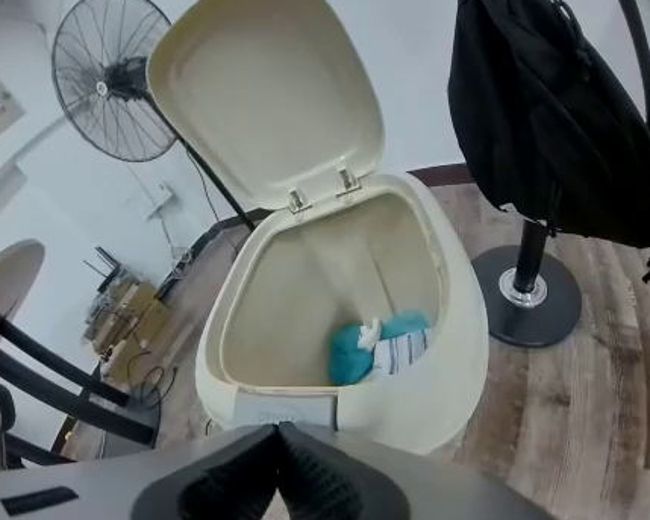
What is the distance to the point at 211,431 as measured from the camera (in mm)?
526

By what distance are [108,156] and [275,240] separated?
1907mm

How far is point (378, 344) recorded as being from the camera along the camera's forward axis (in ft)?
1.31

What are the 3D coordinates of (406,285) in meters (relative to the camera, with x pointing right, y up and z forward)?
(0.134, -0.039, 0.377)

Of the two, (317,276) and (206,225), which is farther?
(206,225)

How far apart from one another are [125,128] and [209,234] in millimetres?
1198

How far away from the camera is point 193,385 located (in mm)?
704

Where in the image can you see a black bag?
[553, 102]

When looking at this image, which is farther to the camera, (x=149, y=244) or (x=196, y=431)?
(x=149, y=244)

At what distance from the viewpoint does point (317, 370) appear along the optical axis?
36.3cm

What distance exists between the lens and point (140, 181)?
1409mm

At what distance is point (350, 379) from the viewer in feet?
1.27

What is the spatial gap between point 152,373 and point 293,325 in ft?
3.63

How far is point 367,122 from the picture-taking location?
0.764ft

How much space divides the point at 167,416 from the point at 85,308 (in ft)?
4.00

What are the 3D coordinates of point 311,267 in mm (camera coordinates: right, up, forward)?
(-21, -11, 359)

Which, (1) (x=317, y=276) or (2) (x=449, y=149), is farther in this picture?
(2) (x=449, y=149)

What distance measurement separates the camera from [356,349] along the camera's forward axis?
0.41m
